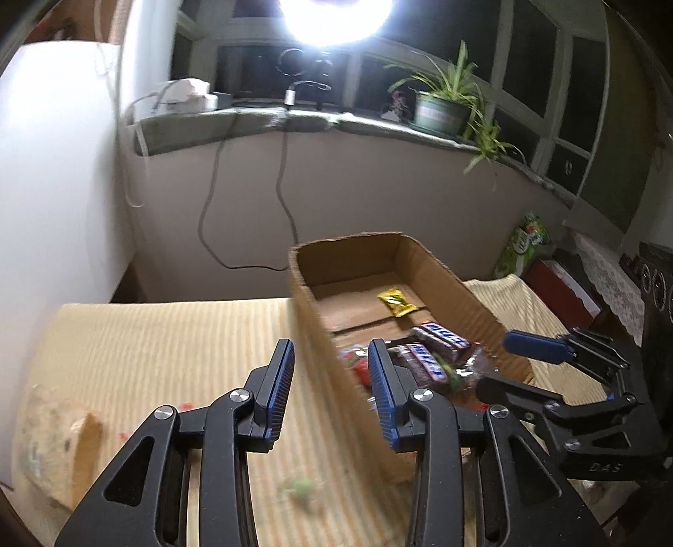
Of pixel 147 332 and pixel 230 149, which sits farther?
pixel 230 149

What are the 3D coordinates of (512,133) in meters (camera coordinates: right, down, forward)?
(1.204, -0.957, 1.270)

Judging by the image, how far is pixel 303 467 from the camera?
161mm

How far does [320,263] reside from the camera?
1.027 feet

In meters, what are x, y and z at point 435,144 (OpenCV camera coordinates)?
(0.235, -0.306, 0.530)

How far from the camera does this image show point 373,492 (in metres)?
0.149

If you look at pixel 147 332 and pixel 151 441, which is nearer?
pixel 151 441

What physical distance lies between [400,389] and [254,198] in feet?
1.673

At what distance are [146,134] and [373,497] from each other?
0.654 metres

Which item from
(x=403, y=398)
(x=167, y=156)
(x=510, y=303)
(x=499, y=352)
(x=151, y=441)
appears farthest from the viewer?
(x=167, y=156)

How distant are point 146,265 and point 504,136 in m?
1.985

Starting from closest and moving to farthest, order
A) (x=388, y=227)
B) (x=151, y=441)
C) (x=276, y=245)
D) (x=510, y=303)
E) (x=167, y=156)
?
(x=151, y=441), (x=510, y=303), (x=167, y=156), (x=276, y=245), (x=388, y=227)

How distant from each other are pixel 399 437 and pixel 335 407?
162 millimetres

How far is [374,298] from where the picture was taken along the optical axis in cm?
31.9

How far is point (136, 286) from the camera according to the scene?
1.815ft

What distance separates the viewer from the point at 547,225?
2.593 feet

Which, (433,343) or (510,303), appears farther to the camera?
(510,303)

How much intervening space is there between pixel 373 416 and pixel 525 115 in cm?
198.5

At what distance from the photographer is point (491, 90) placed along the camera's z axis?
1046 mm

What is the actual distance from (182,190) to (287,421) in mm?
485

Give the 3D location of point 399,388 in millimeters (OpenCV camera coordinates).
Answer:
(22, 41, 84)

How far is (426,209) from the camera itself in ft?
2.099

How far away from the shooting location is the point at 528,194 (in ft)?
2.226
